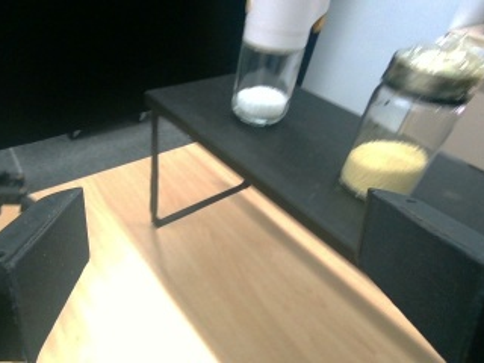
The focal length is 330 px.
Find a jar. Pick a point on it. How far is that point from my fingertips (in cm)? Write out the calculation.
Where the fingertips would meet: pixel (219, 201), depth ≈ 11.2 cm
Jar: pixel (434, 73), depth ≈ 22.2 cm
Forward = object depth - fingertip depth = 22.2 - 11.2 = 11.0 cm
Right of the fingertips ≈ 15.5 cm
Down from the fingertips ≈ -8.1 cm
Total distance = sqrt(forward^2 + right^2 + down^2) = sqrt(11.0^2 + 15.5^2 + (-8.1)^2) = 20.7 cm
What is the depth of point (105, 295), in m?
0.486
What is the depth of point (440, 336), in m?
0.071
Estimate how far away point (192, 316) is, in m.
0.470
